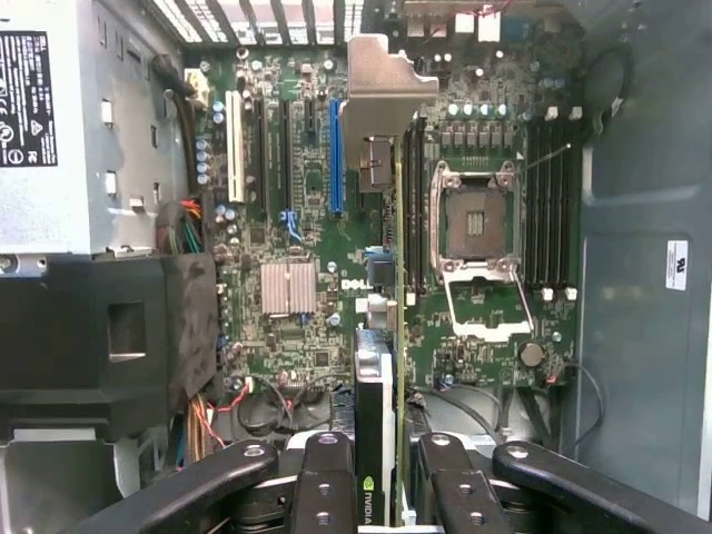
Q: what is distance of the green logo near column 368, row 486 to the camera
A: It's 12.2 centimeters away.
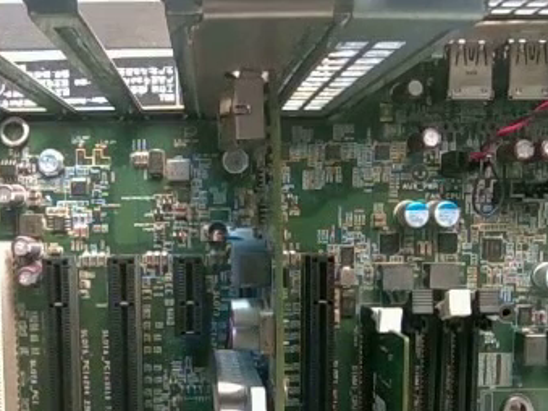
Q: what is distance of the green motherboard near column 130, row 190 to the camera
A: It's 20.1 centimeters away.
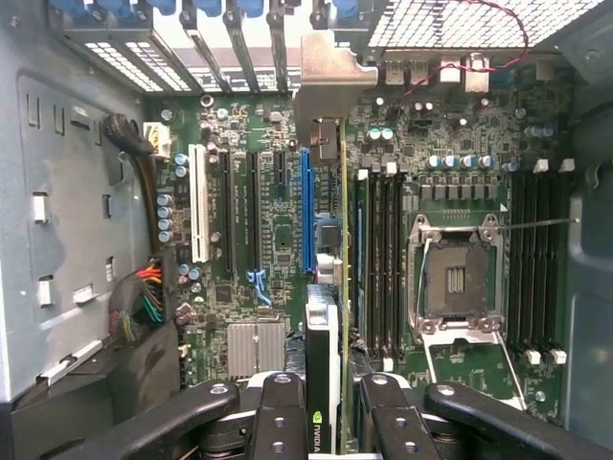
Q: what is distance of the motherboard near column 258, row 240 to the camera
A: It's 28.7 centimeters away.
